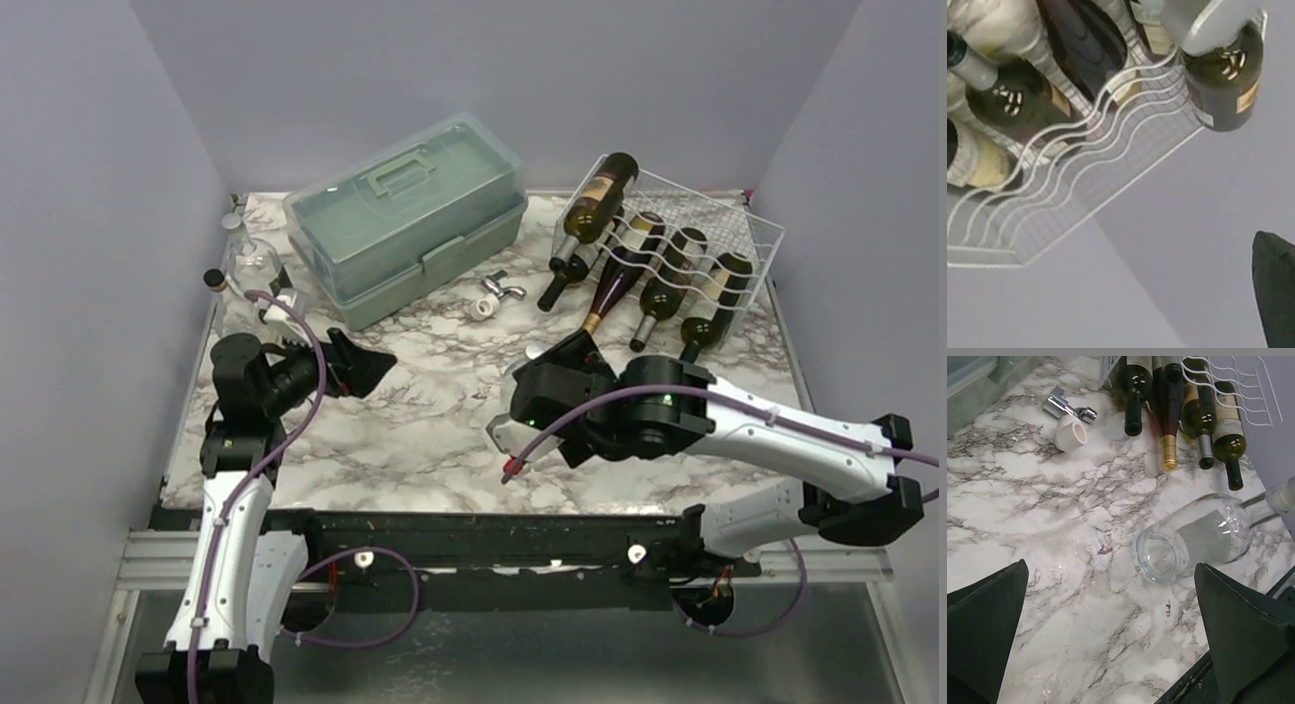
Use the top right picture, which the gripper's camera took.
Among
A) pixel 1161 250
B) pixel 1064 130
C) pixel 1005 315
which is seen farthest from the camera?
pixel 1161 250

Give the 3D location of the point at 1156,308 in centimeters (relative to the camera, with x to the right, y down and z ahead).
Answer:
(5.7, 22.1, 89.1)

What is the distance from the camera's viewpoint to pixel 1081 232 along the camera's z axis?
895 mm

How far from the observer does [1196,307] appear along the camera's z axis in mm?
859

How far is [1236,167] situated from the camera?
0.77 m

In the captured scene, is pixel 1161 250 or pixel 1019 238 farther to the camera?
pixel 1161 250

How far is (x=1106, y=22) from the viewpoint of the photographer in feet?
1.71

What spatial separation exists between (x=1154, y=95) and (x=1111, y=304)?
1.113ft

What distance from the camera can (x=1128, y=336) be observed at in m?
0.82

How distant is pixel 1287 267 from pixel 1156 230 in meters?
0.76

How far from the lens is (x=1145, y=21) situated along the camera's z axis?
53.2 cm

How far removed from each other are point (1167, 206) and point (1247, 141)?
0.17 meters

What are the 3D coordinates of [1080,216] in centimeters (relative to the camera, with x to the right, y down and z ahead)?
(-5.4, 5.6, 71.5)

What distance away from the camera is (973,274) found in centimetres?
72.2

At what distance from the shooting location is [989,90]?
480mm

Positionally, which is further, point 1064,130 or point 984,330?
point 984,330

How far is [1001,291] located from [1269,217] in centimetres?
38.3

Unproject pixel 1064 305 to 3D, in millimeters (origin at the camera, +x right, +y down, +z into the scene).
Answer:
(-81, 191, 783)

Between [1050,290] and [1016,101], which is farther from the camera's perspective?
[1050,290]

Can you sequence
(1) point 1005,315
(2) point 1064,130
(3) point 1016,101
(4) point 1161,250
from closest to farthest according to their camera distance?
(3) point 1016,101, (2) point 1064,130, (1) point 1005,315, (4) point 1161,250

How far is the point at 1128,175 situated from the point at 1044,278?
202mm

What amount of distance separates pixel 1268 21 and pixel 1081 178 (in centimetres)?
32.0

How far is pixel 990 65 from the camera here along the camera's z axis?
46.3cm
